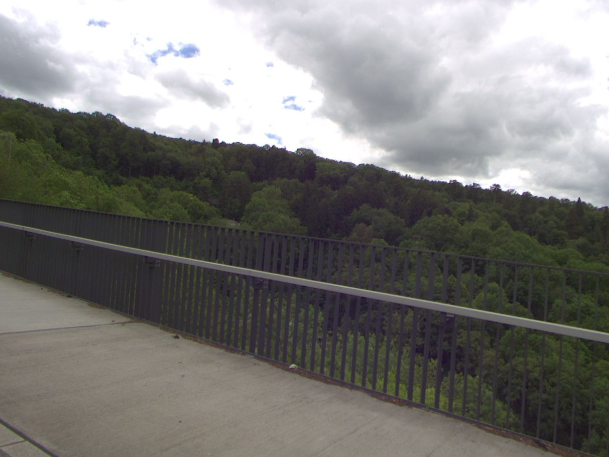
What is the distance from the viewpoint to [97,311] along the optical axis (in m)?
7.08

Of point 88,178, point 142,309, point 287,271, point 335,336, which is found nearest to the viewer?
point 287,271

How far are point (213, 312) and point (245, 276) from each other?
89cm

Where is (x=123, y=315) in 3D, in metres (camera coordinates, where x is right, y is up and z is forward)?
(-2.42, -1.13, 6.86)

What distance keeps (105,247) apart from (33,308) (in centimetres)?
117

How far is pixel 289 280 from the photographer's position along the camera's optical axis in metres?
4.94

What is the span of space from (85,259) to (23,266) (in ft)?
6.92

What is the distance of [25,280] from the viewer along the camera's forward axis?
347 inches

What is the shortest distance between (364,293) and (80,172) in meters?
81.7

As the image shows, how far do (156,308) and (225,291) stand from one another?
132 cm

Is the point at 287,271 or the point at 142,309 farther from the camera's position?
the point at 142,309

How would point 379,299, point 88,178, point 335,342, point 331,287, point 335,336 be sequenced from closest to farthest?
point 379,299 → point 331,287 → point 335,342 → point 335,336 → point 88,178

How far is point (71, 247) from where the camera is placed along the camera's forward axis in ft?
25.3

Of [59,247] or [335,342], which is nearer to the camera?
[59,247]

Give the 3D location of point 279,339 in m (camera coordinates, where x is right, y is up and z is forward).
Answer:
(-1.11, -4.89, 22.68)

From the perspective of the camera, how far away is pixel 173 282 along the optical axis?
6.25 meters

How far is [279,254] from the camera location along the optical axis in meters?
5.31

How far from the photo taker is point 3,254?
9620 mm

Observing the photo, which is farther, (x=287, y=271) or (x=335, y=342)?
(x=335, y=342)

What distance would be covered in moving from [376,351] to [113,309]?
35.2 m

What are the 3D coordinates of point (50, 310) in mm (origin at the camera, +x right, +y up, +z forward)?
(-3347, -1051, 6822)

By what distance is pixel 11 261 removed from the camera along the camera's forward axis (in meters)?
9.36

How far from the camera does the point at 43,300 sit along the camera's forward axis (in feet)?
24.5
